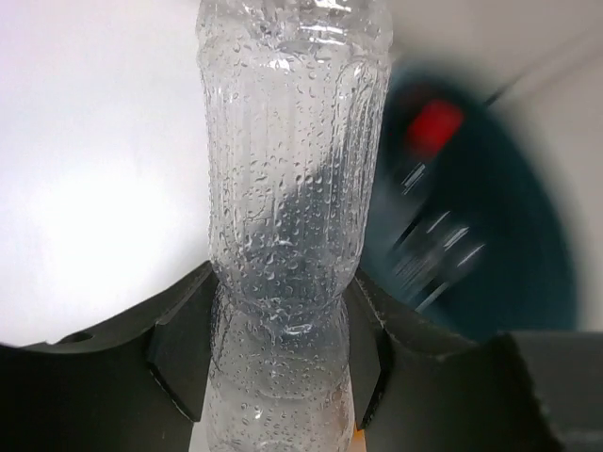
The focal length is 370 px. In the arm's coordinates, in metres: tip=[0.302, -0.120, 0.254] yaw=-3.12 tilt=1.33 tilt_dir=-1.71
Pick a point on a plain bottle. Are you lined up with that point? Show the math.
Plain bottle: pixel (292, 169)
Where the gripper would land if lowered straight down: (281, 271)
Error right in the image ≈ -0.027 m, after correcting for the viewing angle (in raw pixels, the point is right of the landing spot)
Error up in the image ≈ 0.011 m
Image right, in the arm's axes = (cos(yaw), sin(yaw)) = (cos(-3.12), sin(-3.12)) = (-1.000, -0.022)
Image up, in the arm's axes = (-sin(yaw), cos(yaw)) = (0.022, -1.000)
Move = error right * image right + error up * image up = -0.027 * (-1.000, -0.022) + 0.011 * (0.022, -1.000) = (0.027, -0.010) m
Goal = tip + move = (0.302, -0.120) + (0.027, -0.010) = (0.329, -0.130) m
Distance to move = sqrt(0.027^2 + (-0.010)^2) = 0.029 m
Lined up (within 0.02 m)? 0.029 >= 0.02, so no
